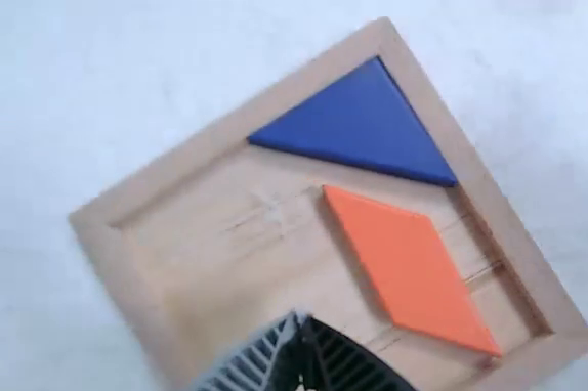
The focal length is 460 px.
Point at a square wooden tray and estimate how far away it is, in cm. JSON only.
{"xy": [114, 220], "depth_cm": 15.4}
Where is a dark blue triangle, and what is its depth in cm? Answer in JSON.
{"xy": [359, 128], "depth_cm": 14.7}
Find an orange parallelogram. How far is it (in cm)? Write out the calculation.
Position in the image: (416, 270)
Edges: (376, 290), (447, 252)
Size in the image = √((447 − 376)² + (290 − 252)²) = 81 px
Real size ≈ 2.6 cm
Distance = focal length × real size / size in the image = 460 × 2.6 / 81 = 14.8 cm
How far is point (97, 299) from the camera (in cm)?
15.3
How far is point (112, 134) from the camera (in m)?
0.155
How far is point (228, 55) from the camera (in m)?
0.154
